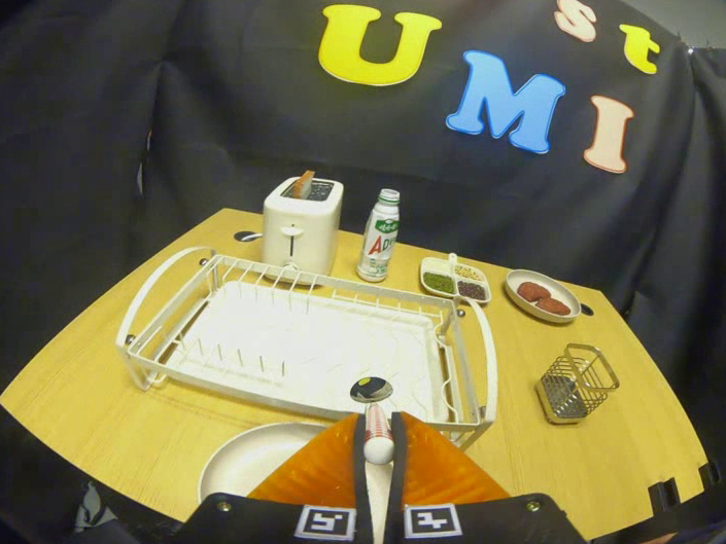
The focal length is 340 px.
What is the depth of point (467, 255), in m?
1.02
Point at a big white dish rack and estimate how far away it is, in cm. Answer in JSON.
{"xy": [305, 339], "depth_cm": 45.5}
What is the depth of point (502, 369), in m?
0.48
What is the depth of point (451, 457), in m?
0.10
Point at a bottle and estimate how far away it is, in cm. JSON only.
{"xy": [380, 234], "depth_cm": 58.7}
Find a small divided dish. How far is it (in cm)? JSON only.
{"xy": [455, 280], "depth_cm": 70.3}
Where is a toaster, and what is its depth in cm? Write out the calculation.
Position in the image: (302, 224)
Edge pixels: (262, 218), (338, 229)
Size in pixels = sqrt((338 - 262)^2 + (229 - 218)^2) = 77 px
Physical size: about 12.6 cm
Distance = focal length * physical size / size in pixels = 340 * 12.6 / 77 = 55.6 cm
